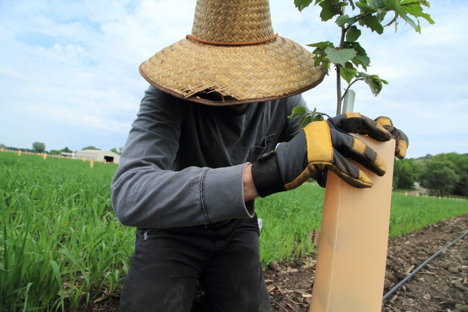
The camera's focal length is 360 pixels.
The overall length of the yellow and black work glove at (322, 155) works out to 25 centimeters.
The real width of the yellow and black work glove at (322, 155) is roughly 13 centimeters.
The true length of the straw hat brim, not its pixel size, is 37 centimeters.
